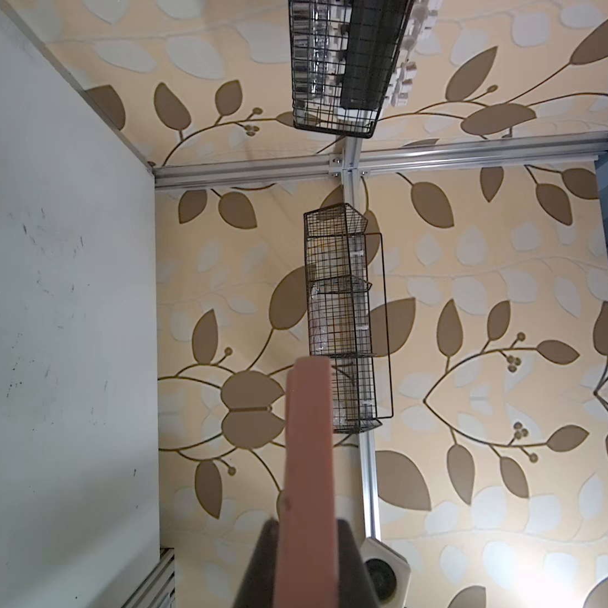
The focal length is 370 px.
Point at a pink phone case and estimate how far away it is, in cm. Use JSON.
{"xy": [308, 566], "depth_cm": 6.9}
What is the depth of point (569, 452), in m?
0.74
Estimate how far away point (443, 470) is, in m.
0.74
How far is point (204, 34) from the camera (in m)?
0.49
